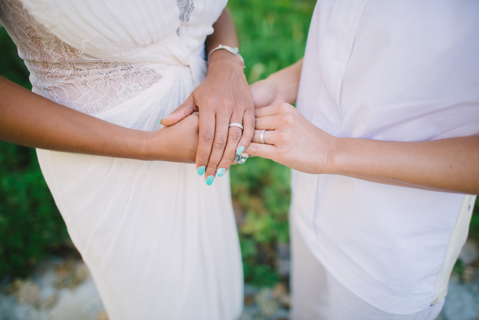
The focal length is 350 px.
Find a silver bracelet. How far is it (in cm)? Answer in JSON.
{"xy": [229, 50], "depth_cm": 58.3}
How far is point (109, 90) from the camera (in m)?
0.48
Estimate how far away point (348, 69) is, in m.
0.47
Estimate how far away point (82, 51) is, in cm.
45.2
